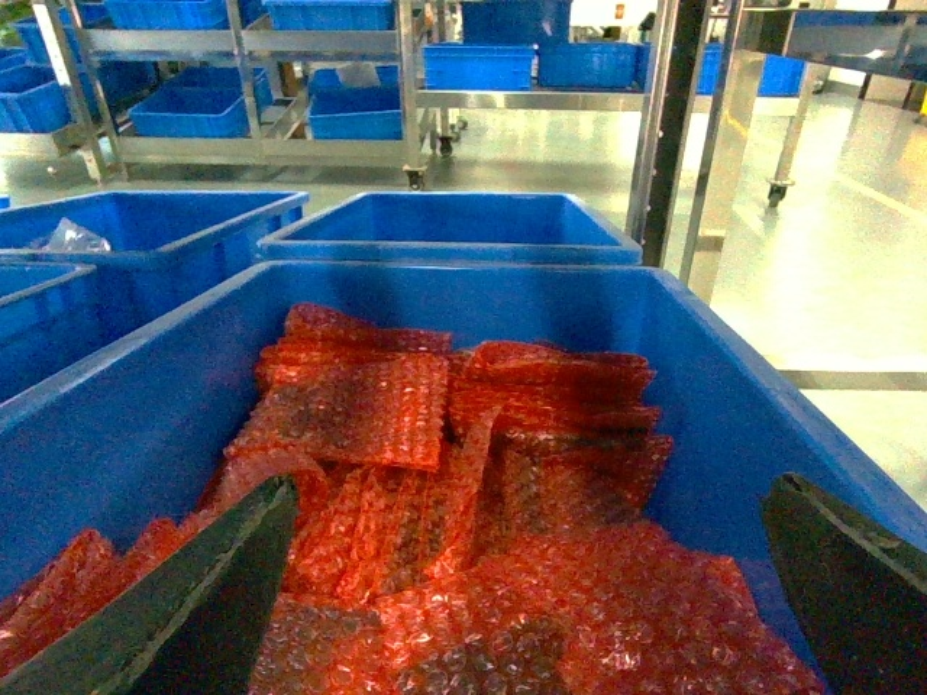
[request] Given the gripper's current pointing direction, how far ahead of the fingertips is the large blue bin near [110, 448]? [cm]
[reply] Approx. 14.9 cm.
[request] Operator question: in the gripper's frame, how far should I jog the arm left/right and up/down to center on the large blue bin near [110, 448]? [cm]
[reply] Move the gripper 19.1 cm to the left and 11.3 cm down.
